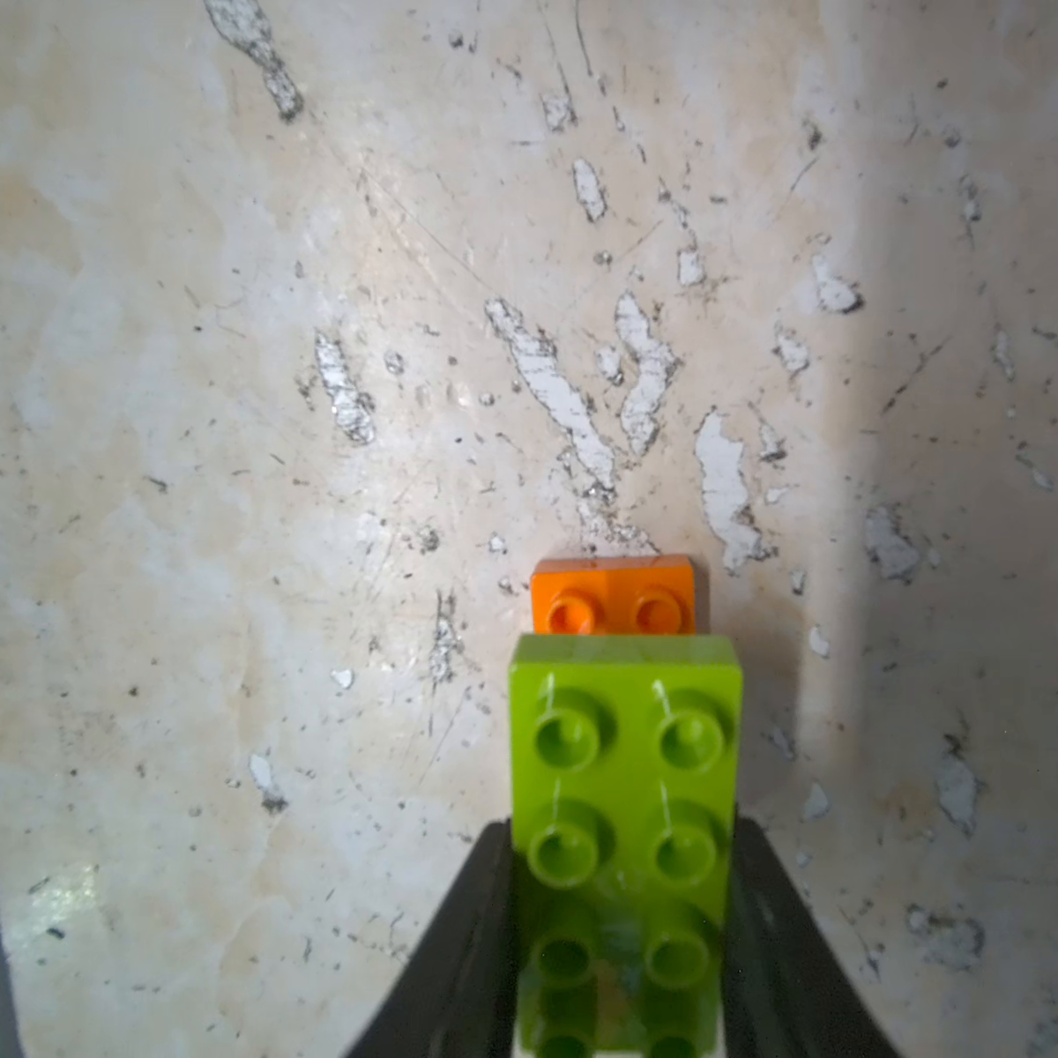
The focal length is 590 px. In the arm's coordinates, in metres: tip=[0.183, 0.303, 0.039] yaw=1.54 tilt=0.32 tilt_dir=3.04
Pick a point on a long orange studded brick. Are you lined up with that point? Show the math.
Long orange studded brick: pixel (615, 596)
Going straight down, the gripper lands at: (604, 854)
Gap right in the picture ≈ 0.002 m
Gap up in the picture ≈ 0.034 m
Picture right, in the arm's axes = (cos(yaw), sin(yaw)) = (cos(1.54), sin(1.54)) = (0.031, 1.000)
Picture up, in the arm's axes = (-sin(yaw), cos(yaw)) = (-1.000, 0.031)
Move = gap right * picture right + gap up * picture up = 0.002 * (0.031, 1.000) + 0.034 * (-1.000, 0.031) = (-0.034, 0.003) m
New position = tip + move = (0.183, 0.303) + (-0.034, 0.003) = (0.149, 0.306) m
Length of the move = sqrt((-0.034)^2 + 0.003^2) = 0.034 m
Lined up (within 0.02 m)? 0.034 >= 0.02, so no
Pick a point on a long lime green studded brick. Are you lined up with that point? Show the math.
Long lime green studded brick: pixel (624, 732)
Going straight down, the gripper lands at: (604, 854)
Gap right in the picture ≈ 0.002 m
Gap up in the picture ≈ 0.027 m
Picture right, in the arm's axes = (cos(yaw), sin(yaw)) = (cos(1.54), sin(1.54)) = (0.031, 1.000)
Picture up, in the arm's axes = (-sin(yaw), cos(yaw)) = (-1.000, 0.031)
Move = gap right * picture right + gap up * picture up = 0.002 * (0.031, 1.000) + 0.027 * (-1.000, 0.031) = (-0.027, 0.003) m
New position = tip + move = (0.183, 0.303) + (-0.027, 0.003) = (0.156, 0.306) m
Length of the move = sqrt((-0.027)^2 + 0.003^2) = 0.027 m
Lined up (within 0.02 m)? 0.027 >= 0.02, so no
